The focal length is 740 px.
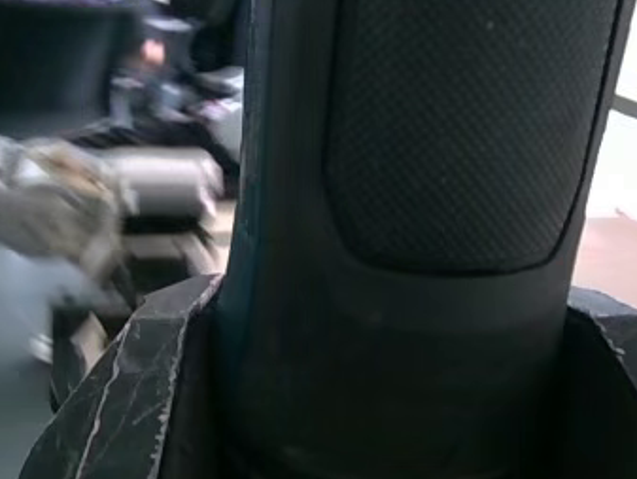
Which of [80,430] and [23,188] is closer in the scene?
[80,430]

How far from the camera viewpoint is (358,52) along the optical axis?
6.0cm

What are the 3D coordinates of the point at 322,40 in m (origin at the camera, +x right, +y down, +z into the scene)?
(0.000, -0.016, 0.061)

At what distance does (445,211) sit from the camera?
6.4 centimetres

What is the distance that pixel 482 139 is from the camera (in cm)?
6.2

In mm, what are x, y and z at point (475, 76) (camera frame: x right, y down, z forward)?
(13, -13, 60)

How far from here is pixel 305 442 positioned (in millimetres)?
75

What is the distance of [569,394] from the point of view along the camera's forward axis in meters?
0.081

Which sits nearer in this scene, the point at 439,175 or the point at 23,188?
the point at 439,175

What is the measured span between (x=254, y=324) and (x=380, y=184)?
0.020 metres

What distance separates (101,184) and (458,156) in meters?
0.327

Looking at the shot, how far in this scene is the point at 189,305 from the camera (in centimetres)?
8.4

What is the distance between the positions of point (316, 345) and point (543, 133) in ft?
0.092

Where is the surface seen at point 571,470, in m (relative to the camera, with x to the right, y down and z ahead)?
(0.027, 0.025, 0.079)

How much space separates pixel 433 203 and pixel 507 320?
0.048 feet

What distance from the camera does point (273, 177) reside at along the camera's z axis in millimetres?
67

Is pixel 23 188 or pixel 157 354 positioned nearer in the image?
pixel 157 354

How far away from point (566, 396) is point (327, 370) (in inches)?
1.13

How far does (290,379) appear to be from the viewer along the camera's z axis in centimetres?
7.3

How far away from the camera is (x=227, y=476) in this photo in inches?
3.29

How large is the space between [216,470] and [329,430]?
17 mm
